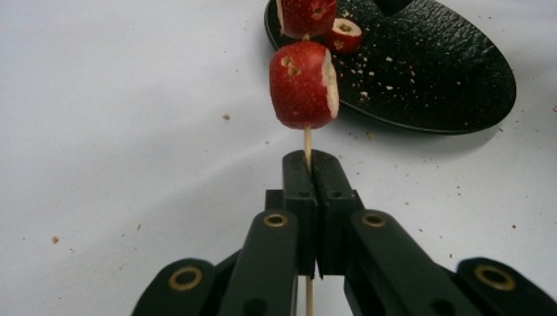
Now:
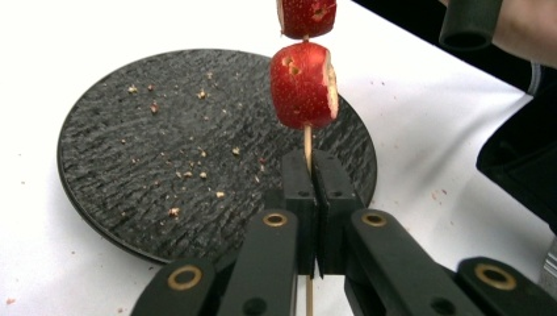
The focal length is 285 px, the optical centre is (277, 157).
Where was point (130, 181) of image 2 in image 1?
hidden
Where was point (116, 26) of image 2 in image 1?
out of view
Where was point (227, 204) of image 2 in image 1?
[397, 95]
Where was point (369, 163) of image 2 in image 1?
[506, 73]
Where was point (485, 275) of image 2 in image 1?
on the gripper
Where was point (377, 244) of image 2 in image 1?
on the gripper
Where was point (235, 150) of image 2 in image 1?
[388, 59]
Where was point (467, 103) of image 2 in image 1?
out of view
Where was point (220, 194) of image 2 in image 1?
[389, 87]
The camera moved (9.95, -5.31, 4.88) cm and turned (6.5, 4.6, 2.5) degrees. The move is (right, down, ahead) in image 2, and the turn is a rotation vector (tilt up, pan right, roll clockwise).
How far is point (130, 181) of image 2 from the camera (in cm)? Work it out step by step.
Match in image 1: hidden, so can't triangulate
Depth ≈ 16.3 cm
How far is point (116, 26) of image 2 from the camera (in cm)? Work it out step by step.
Match in image 1: out of view, so can't triangulate
Depth ≈ 30.0 cm
